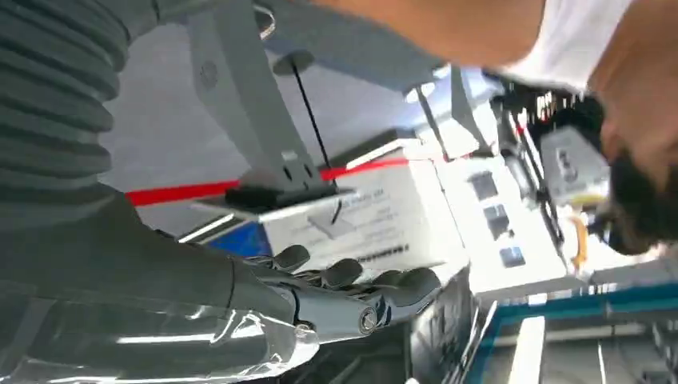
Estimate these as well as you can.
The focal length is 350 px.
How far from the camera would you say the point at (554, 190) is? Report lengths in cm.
The depth is 148.3cm.
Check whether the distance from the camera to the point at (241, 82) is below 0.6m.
Nope
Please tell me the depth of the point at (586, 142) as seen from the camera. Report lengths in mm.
Estimated at 1398mm.
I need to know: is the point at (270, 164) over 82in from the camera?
Nope
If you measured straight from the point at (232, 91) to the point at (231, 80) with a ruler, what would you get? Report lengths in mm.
I'd say 35mm.
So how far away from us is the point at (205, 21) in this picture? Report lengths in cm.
It's 113.4cm away.
